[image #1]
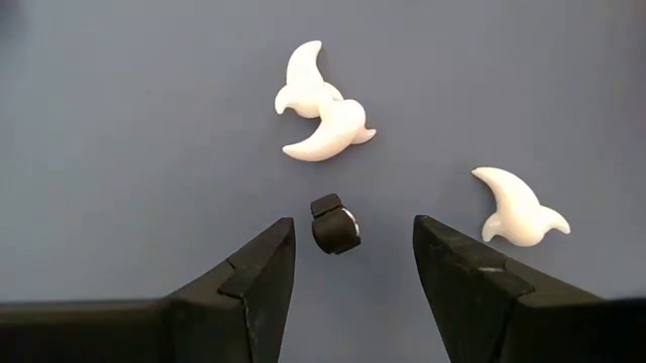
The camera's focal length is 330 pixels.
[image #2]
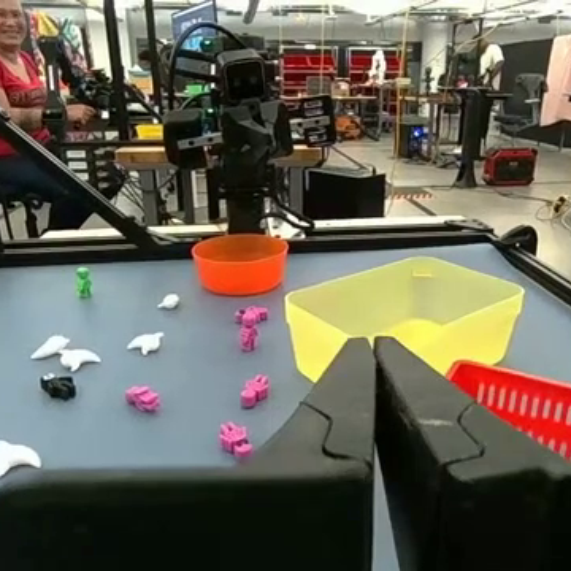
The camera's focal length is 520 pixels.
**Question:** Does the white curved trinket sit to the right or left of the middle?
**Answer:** Left.

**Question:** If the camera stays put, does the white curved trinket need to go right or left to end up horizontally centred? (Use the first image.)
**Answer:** Left.

